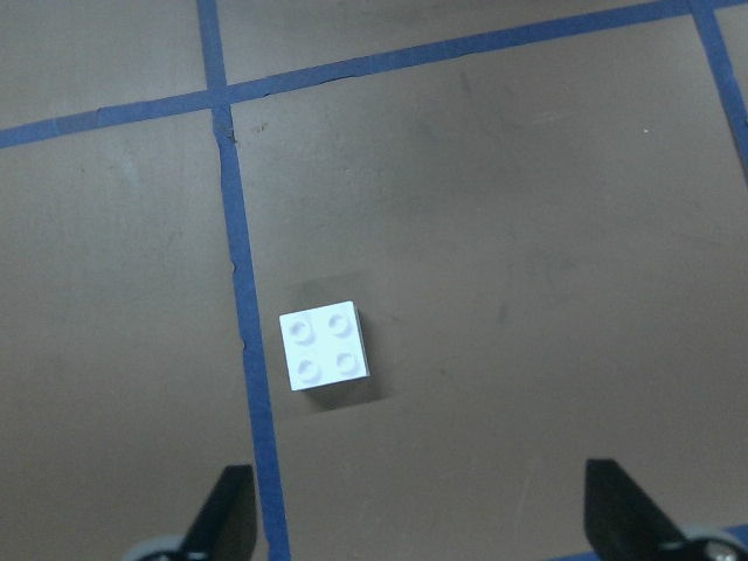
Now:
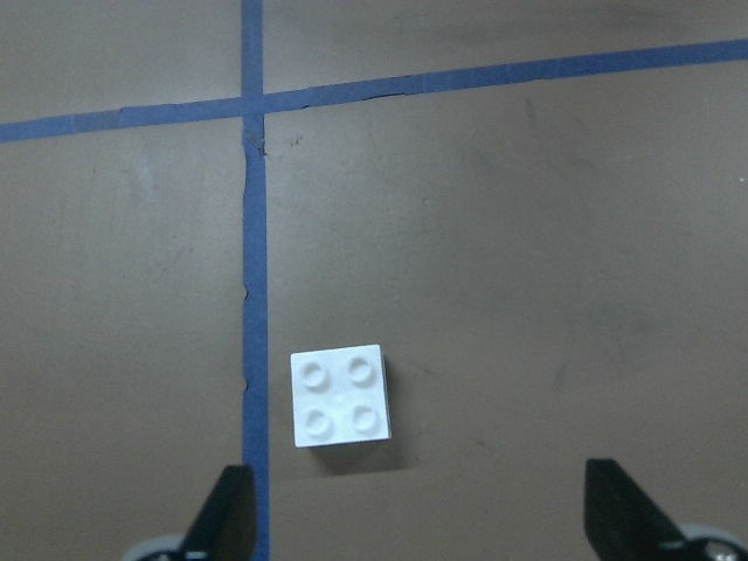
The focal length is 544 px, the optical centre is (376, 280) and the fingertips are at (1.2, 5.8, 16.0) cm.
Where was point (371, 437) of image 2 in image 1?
[353, 376]
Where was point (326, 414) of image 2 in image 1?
[314, 362]
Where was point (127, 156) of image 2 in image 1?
[111, 153]
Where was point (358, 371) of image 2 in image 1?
[336, 324]
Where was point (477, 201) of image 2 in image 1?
[425, 168]
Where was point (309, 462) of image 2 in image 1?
[304, 401]
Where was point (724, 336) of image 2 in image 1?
[633, 266]
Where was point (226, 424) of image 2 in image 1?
[231, 379]
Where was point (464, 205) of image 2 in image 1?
[414, 173]
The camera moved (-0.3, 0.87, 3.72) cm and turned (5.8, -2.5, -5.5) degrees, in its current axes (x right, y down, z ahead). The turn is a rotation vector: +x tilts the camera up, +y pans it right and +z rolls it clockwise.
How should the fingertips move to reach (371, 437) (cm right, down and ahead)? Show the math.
Same point in image 1: (353, 376)
Lens distortion: small
Without the rotation = (353, 376) rotated by (-5.8, 2.5, 5.5) degrees = (365, 432)
Disparity in x = 365 - 371 = -6 px, too small to triangulate
Depth by eye: about 18.1 cm
Right of the camera = (x - centre x) * depth / focal length = (371 - 376) * 18.1 / 544 = -0.2 cm
Down from the camera = (y - centre y) * depth / focal length = (437 - 280) * 18.1 / 544 = 5.2 cm
Offset = (right, down, depth) - fingertips = (-0.2, 5.2, 18.1) - (1.2, 5.8, 16.0) = (-1.4, -0.6, 2.1) cm
Between the fingers? no
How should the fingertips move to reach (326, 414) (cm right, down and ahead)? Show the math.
Same point in image 1: (314, 362)
Lens distortion: small
Without the rotation = (314, 362) rotated by (-5.8, 2.5, 5.5) degrees = (327, 413)
Disparity in x = 327 - 326 = 1 px, too small to triangulate
Depth by eye: about 18.1 cm
Right of the camera = (x - centre x) * depth / focal length = (326 - 376) * 18.1 / 544 = -1.7 cm
Down from the camera = (y - centre y) * depth / focal length = (414 - 280) * 18.1 / 544 = 4.5 cm
Offset = (right, down, depth) - fingertips = (-1.7, 4.5, 18.1) - (1.2, 5.8, 16.0) = (-2.9, -1.3, 2.1) cm
Between the fingers? no
